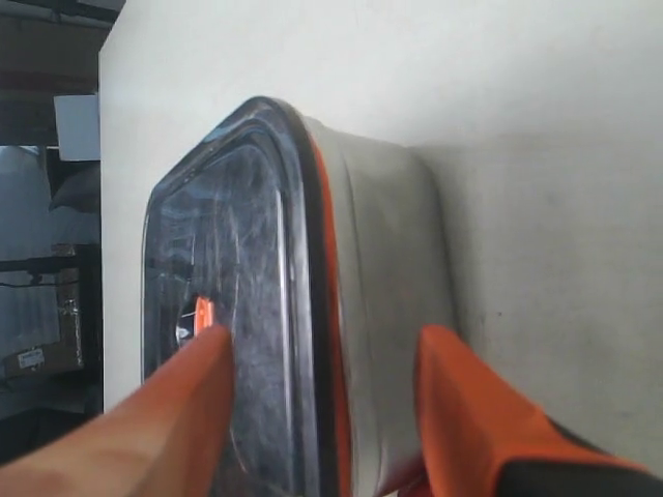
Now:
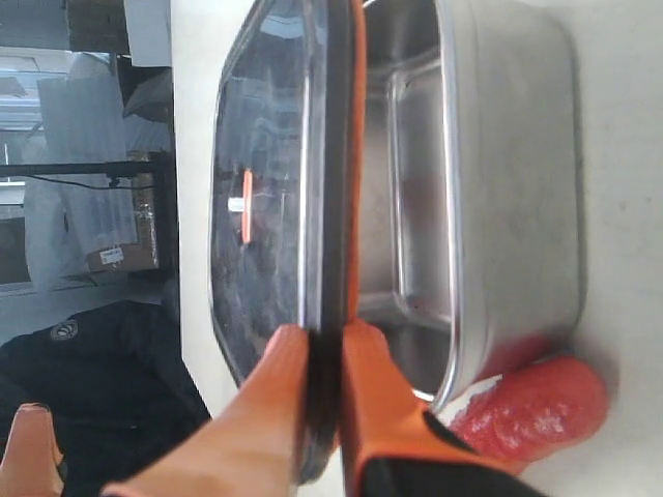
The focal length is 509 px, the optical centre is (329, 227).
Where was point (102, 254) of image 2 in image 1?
[20, 356]
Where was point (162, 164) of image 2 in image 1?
[89, 257]
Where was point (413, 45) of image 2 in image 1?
hidden
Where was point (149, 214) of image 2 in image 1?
[74, 310]
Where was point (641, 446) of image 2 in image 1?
out of view
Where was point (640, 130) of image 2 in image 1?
[492, 254]
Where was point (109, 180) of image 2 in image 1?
[31, 277]
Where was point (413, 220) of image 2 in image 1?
hidden
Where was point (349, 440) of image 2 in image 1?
on the gripper
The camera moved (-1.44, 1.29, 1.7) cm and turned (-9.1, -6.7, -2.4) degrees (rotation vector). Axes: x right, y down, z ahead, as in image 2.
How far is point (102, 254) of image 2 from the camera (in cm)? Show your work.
Match in image 1: (20, 356)
Lens distortion: small
With the camera's turn undone = (20, 356) rotated by (9.1, 6.7, 2.4) degrees = (100, 257)
Parallax in y = 257 − 254 = 3 px, too small to triangulate
Depth ≈ 230.6 cm
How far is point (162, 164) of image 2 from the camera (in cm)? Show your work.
Match in image 1: (89, 257)
Lens distortion: small
With the camera's turn undone = (89, 257) rotated by (9.1, 6.7, 2.4) degrees = (158, 168)
Parallax in x = 158 − 162 = -4 px, too small to triangulate
Depth ≈ 218.5 cm
